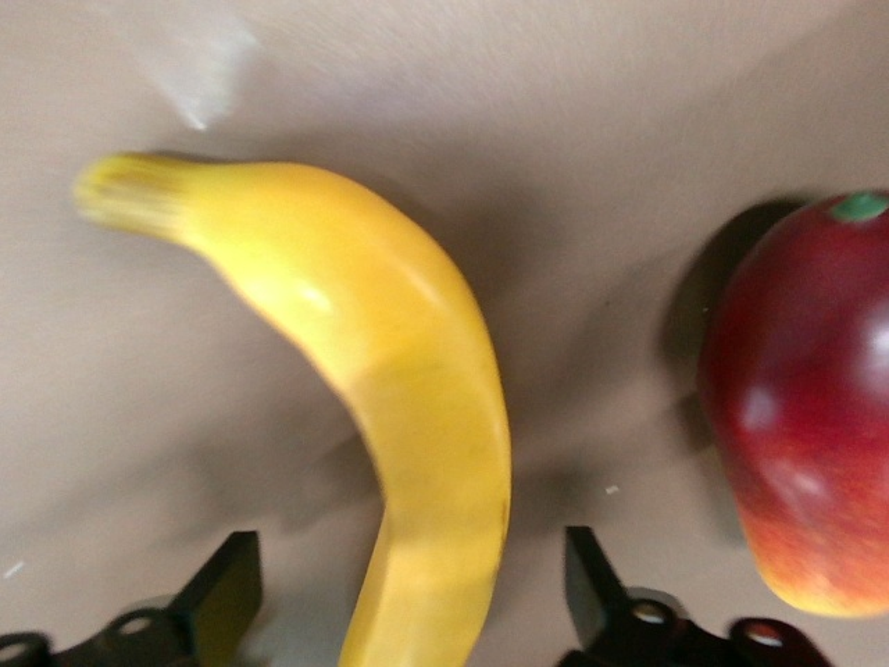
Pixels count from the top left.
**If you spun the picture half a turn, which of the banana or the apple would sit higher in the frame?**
the apple

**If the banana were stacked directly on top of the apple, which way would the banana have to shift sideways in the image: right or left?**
right

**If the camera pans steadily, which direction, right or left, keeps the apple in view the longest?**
right

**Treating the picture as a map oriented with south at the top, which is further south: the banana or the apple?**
the banana

